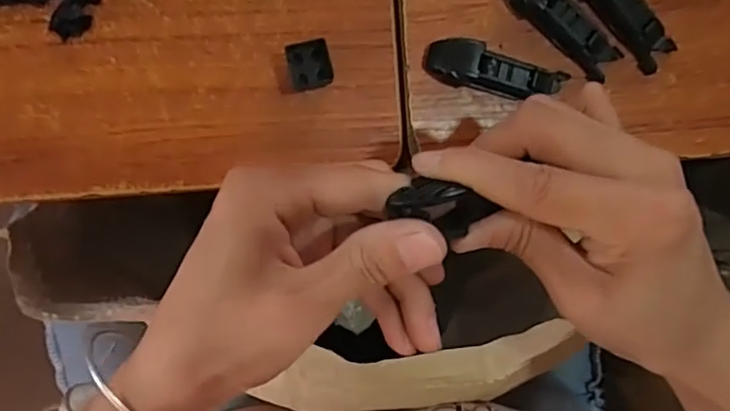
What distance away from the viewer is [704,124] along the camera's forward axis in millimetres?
324

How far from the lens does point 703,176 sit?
2.901 feet

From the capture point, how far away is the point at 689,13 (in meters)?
0.319

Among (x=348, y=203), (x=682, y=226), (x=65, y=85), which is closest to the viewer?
(x=682, y=226)

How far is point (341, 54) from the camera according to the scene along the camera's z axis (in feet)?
0.986

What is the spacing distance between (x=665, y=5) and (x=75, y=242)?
0.360 meters

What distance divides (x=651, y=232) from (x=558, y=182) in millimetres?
31

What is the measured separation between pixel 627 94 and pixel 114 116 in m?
0.263

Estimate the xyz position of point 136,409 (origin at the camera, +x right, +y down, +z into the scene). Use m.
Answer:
(-0.076, 0.068, 0.196)

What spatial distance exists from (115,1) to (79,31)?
2.2cm

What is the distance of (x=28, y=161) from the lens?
0.282 metres

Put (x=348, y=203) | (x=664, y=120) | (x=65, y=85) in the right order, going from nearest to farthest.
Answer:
(x=348, y=203), (x=65, y=85), (x=664, y=120)

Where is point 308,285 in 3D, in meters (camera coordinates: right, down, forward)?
(-0.017, 0.025, 0.182)

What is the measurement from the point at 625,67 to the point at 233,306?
0.249m

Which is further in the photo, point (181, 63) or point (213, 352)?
point (181, 63)

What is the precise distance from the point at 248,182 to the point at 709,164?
86.9cm

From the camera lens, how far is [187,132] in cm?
29.4

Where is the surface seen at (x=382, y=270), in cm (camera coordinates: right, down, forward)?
(0.6, 2.1, 18.8)

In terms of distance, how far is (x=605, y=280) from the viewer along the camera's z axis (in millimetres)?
194

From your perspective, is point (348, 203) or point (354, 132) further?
point (354, 132)

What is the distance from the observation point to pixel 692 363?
206mm

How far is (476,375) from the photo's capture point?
30.3 cm
